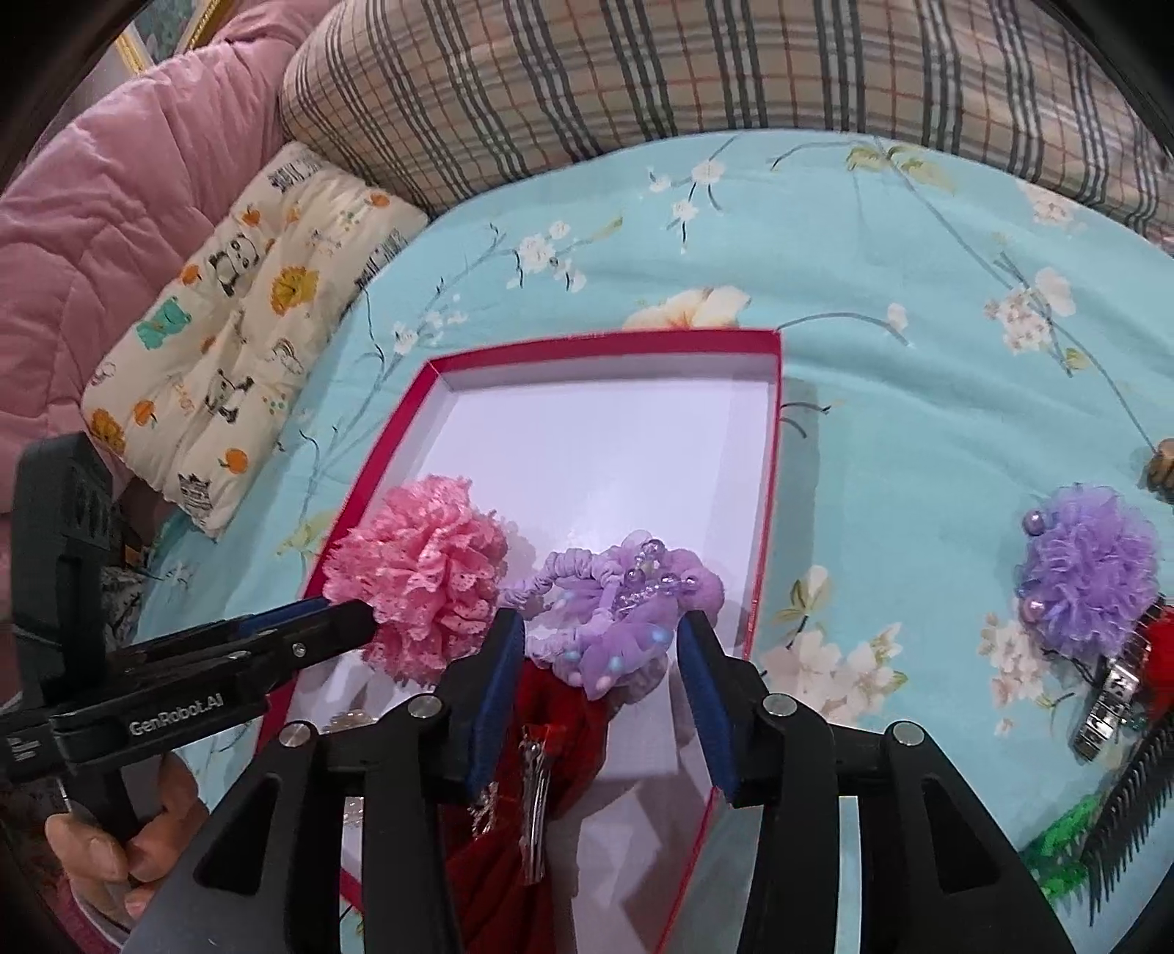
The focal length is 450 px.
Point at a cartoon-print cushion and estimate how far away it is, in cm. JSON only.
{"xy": [235, 323], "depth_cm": 34.1}
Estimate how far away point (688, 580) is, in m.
0.141
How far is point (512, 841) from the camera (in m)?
0.116
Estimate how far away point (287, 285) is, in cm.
37.0
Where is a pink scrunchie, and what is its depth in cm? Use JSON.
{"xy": [425, 579], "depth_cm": 16.4}
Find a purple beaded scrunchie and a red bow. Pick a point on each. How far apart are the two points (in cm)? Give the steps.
Purple beaded scrunchie: at (624, 616), depth ≈ 14.2 cm
Red bow: at (557, 734), depth ≈ 13.2 cm
Difference across the image ≈ 4.3 cm
Depth difference = 14.2 - 13.2 = 1.0 cm
Distance = sqrt(difference across the image^2 + depth difference^2) = sqrt(4.3^2 + 1.0^2) = 4.4 cm
